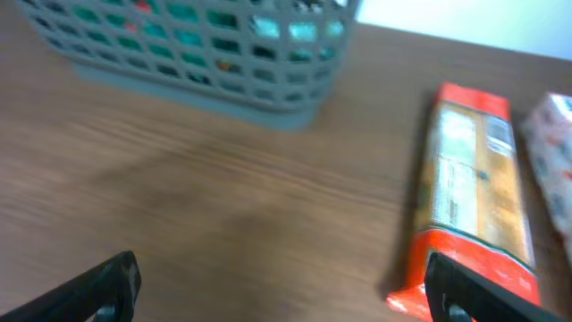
I'm aiming for the orange spaghetti packet: left or right from here? Tell me briefly.
Measured against the claw, the orange spaghetti packet lies right.
